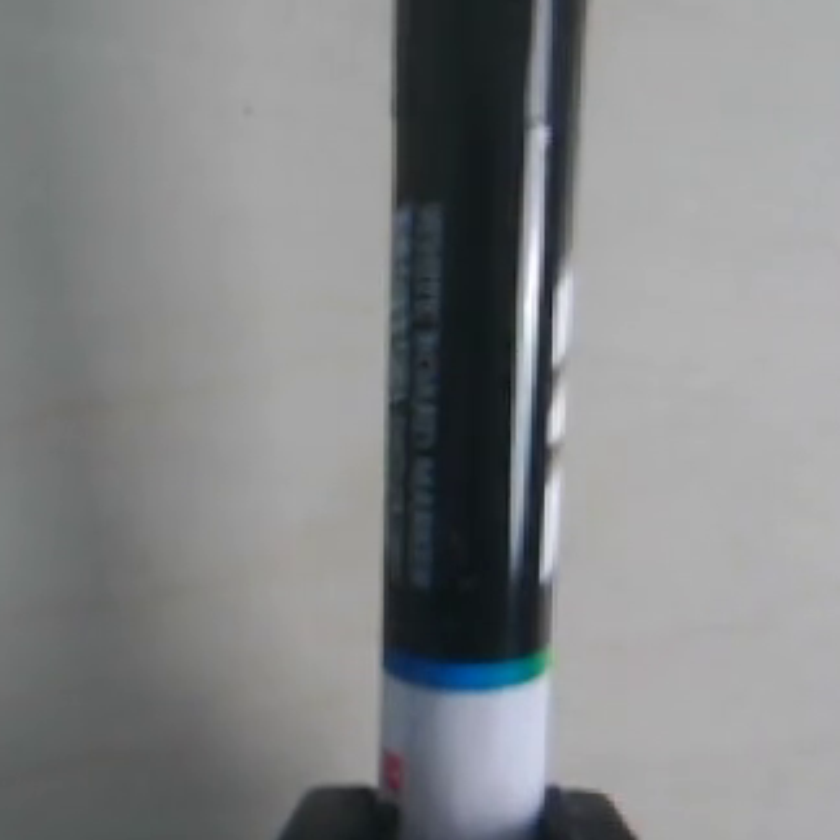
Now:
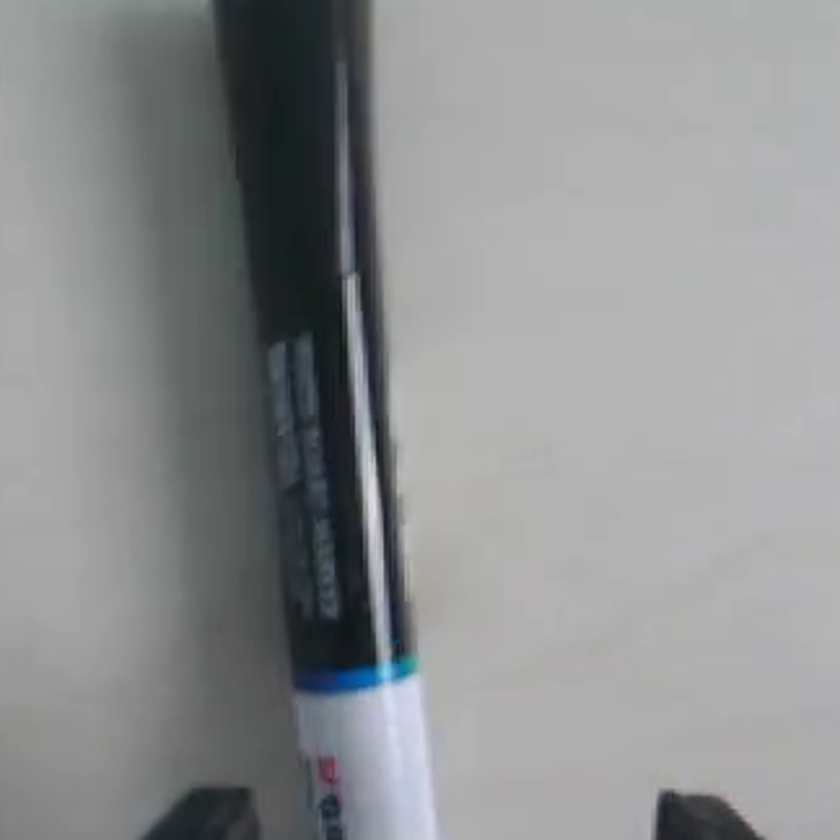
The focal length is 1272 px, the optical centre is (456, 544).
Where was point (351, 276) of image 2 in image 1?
[540, 127]
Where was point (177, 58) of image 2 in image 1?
out of view
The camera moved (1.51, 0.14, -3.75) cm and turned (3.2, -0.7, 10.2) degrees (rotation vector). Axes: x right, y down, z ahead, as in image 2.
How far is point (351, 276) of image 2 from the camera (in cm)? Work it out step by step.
In image 1: (540, 127)
Lens distortion: small
Without the rotation = (540, 127) rotated by (-3.2, 0.7, -10.2) degrees = (486, 194)
Shift in x = 486 - 351 = 135 px
Pixels from centre = 486 - 456 = 30 px
Depth = (focal length * move right - pixels from centre * move ahead) / shift = (1272 * 1.51 - 30 * (-3.75)) / 135 = (1920.72 - (-112.5)) / 135 = 2033.22 / 135 = 15.1 cm
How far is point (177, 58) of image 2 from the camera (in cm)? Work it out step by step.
In image 1: out of view, so can't triangulate
Depth ≈ 15.1 cm
